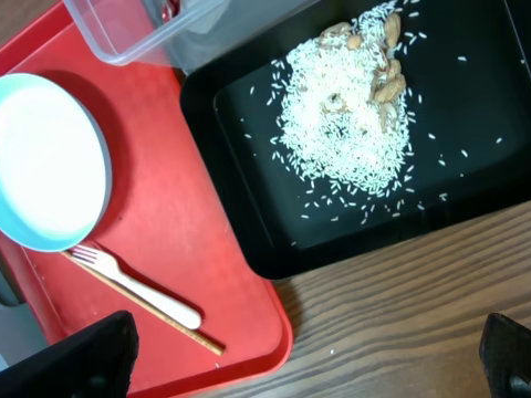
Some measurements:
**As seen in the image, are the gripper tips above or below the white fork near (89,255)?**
below

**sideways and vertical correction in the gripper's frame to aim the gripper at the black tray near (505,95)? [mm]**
right: 148 mm; up: 30 mm

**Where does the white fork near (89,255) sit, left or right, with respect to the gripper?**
left

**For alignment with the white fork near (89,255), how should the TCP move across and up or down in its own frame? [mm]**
left: 243 mm; down: 149 mm

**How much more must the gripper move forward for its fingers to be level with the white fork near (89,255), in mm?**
256 mm

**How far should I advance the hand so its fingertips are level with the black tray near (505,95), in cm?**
20.9 cm

